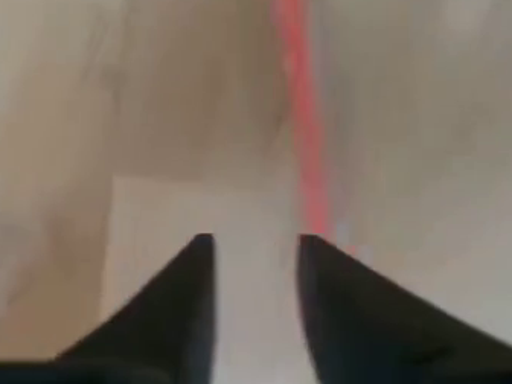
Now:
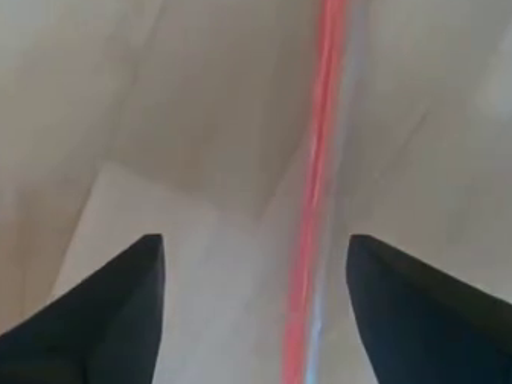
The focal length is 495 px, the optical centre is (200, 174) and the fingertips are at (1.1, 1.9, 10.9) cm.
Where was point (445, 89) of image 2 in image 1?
[410, 21]
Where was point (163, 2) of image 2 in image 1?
[125, 16]
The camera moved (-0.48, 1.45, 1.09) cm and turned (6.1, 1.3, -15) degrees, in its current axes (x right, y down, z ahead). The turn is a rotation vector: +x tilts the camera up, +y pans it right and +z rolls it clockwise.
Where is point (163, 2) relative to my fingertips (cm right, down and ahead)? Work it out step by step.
In image 1: (125, 16)
Lens distortion: small
With the camera's turn undone = (125, 16) rotated by (-6.1, -1.3, 15) degrees = (152, 57)
Parallax in y = 57 - 2 = 55 px
Pixels from centre = 57 - 174 = -117 px
Depth = (focal length * move down - pixels from centre * move ahead) / parallax = (495 * 1.45 - (-117) * 1.09) / 55 = (717.75 - (-127.53)) / 55 = 845.28 / 55 = 15.4 cm
Right of the camera = (x - centre x) * depth / focal length = (163 - 200) * 15.4 / 495 = -1.2 cm
Down from the camera = (y - centre y) * depth / focal length = (2 - 174) * 15.4 / 495 = -5.4 cm
From the fingertips = (right, down, depth) - fingertips = (-1.2, -5.4, 15.4) - (1.1, 1.9, 10.9) = (-2.3, -7.3, 4.5) cm
Is that point where the fingertips would close? no
